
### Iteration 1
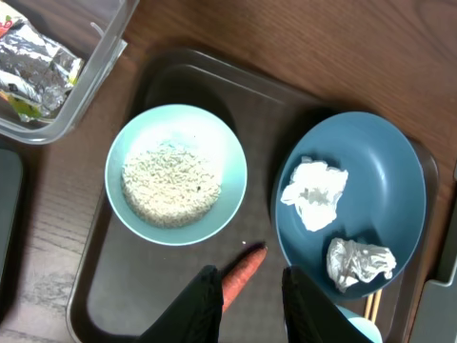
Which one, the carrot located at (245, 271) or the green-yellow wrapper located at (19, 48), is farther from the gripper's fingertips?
The green-yellow wrapper.

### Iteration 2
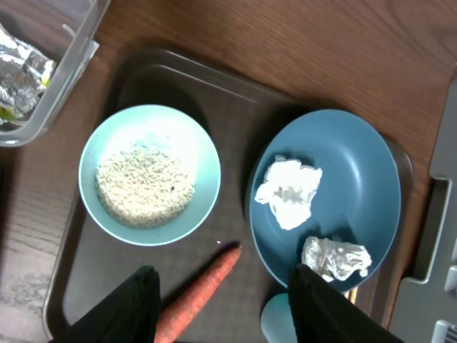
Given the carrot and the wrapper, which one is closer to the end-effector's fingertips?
The carrot.
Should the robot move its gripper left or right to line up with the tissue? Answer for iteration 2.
Right.
